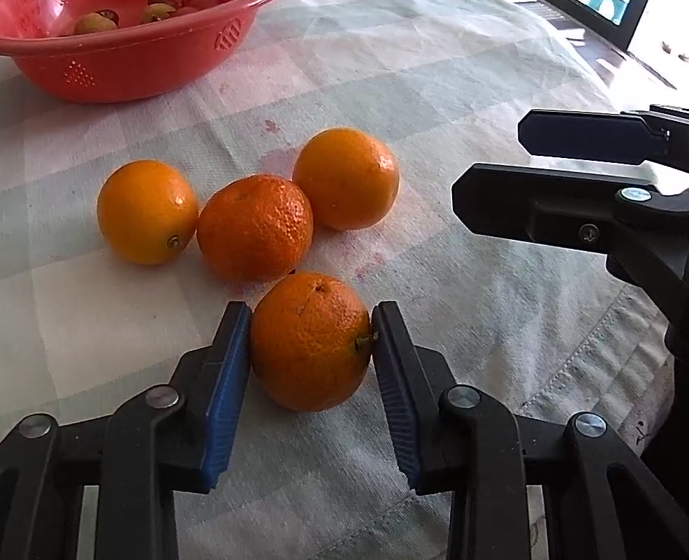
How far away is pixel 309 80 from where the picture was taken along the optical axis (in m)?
0.221

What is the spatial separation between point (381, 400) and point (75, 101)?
0.656ft

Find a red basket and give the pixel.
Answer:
(129,20)

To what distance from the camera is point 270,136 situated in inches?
7.55

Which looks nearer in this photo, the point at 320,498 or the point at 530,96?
the point at 320,498

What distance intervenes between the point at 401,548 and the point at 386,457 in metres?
0.029

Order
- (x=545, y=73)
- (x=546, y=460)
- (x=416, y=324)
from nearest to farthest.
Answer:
1. (x=546, y=460)
2. (x=416, y=324)
3. (x=545, y=73)

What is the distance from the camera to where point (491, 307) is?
15.4 centimetres

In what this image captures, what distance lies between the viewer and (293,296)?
110 millimetres

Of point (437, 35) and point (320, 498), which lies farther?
point (437, 35)

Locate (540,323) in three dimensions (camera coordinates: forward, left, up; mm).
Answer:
(153, -75, -19)

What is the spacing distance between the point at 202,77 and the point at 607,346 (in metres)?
0.240

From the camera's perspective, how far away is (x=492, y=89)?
0.802 ft

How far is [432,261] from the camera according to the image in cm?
16.7

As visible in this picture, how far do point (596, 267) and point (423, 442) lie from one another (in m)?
0.142

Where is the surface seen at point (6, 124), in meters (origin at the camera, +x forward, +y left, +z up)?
(0.171, 0.185, 0.077)

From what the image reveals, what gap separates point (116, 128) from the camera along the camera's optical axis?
181 mm

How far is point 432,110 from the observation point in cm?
22.1
